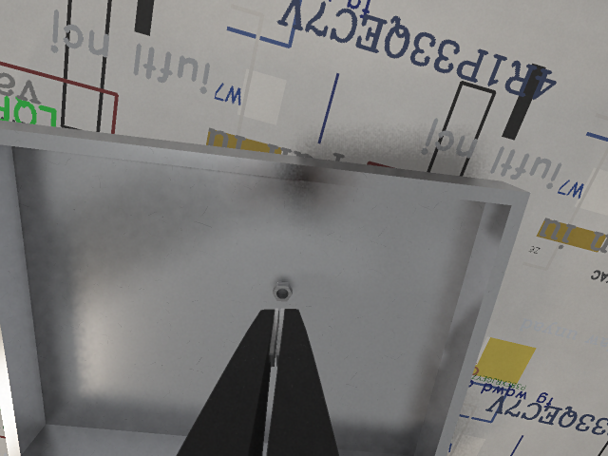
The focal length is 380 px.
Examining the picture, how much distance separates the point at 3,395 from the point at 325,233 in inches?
7.81

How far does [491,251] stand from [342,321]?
0.293 feet

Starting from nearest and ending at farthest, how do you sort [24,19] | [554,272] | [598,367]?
[24,19]
[554,272]
[598,367]

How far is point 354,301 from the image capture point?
0.217 metres

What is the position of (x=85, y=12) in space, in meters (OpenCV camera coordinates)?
(-0.100, -0.098, 0.172)

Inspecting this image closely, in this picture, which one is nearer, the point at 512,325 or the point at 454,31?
the point at 454,31

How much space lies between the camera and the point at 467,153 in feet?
0.636

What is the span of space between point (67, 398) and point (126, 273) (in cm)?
10.0

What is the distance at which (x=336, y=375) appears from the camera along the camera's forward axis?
234 millimetres

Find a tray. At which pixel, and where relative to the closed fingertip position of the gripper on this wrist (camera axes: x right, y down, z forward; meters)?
(198,268), offset (-0.050, -0.008, 0.075)

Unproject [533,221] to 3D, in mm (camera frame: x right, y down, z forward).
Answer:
(125, -3, 206)

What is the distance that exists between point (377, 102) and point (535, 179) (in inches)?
3.68

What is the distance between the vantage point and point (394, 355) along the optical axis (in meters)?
0.229

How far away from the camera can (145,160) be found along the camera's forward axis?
0.550 ft

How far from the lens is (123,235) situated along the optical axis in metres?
0.203

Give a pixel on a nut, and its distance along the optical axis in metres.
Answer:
[279,295], 0.213 metres

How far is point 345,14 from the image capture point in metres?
0.173

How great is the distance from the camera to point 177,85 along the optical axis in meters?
0.182

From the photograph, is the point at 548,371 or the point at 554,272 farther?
the point at 548,371
